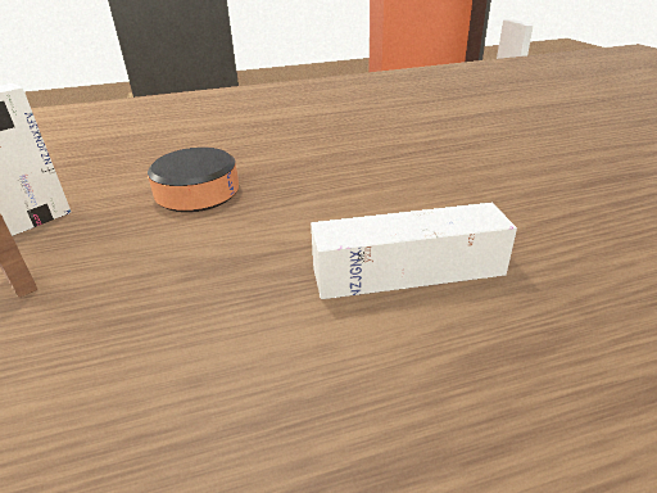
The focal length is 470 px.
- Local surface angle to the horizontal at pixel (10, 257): 90 deg
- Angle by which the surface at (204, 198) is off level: 90 deg
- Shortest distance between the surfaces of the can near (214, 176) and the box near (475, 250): 13.9cm
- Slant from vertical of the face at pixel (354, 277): 0 deg
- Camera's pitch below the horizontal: 34 deg
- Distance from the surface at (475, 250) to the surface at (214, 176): 24.5cm
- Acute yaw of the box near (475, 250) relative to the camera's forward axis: 82 deg
